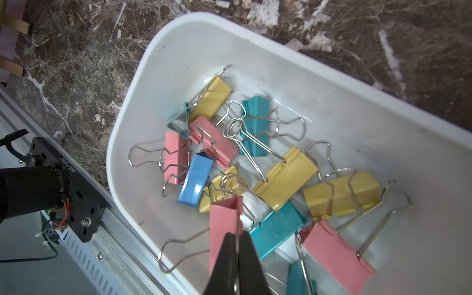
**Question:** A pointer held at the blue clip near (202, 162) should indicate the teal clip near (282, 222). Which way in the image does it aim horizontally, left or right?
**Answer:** Right

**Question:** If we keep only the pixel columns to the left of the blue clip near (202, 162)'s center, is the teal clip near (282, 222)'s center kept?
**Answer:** No

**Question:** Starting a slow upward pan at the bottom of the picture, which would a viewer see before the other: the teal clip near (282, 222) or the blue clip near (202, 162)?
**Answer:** The teal clip

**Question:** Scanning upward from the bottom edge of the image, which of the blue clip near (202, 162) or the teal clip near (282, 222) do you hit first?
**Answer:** The teal clip

